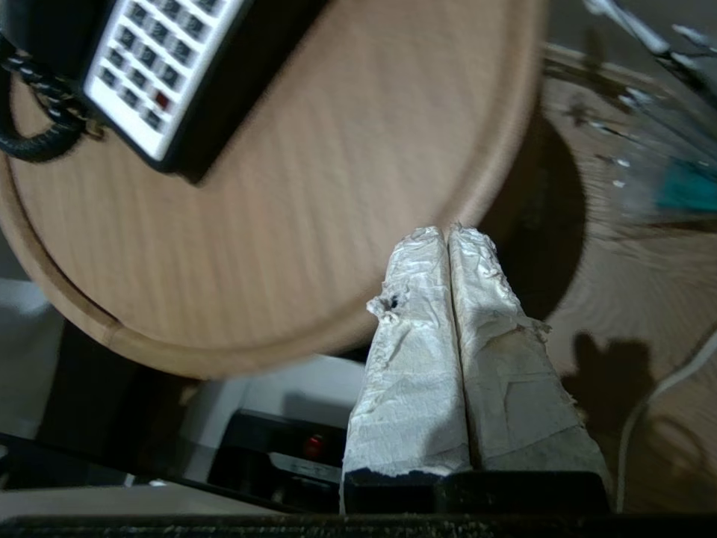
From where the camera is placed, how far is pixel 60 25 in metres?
0.294

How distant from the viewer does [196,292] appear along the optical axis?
0.318m

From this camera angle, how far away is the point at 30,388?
2.296ft

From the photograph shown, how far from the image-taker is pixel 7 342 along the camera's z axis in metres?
0.653

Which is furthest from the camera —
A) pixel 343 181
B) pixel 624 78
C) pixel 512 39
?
pixel 624 78

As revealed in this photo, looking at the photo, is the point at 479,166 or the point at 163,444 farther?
the point at 163,444

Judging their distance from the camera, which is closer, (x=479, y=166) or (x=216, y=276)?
(x=479, y=166)

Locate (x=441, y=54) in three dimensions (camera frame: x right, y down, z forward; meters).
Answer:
(0.046, -0.117, 0.260)

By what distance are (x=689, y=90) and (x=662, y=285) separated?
1.062ft

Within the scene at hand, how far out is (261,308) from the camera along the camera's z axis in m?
0.298

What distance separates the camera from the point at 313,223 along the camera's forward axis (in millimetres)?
287

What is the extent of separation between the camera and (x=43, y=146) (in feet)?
1.182

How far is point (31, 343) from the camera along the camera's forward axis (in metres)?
0.684

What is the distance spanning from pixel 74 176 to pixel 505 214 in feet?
0.991

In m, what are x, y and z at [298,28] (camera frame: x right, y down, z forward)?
(-0.036, -0.146, 0.296)

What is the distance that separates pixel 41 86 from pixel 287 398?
46.0 cm

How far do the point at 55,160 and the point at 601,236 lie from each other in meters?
0.729

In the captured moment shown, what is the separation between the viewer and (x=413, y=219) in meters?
0.261

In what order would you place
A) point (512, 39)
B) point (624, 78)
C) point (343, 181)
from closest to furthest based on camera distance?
point (512, 39) → point (343, 181) → point (624, 78)

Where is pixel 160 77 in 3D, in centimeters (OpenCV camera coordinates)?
(-11.1, -10.9, 28.3)

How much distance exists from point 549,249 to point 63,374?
2.571 ft

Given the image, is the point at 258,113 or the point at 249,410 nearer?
the point at 258,113

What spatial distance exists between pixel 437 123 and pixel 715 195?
0.519 meters
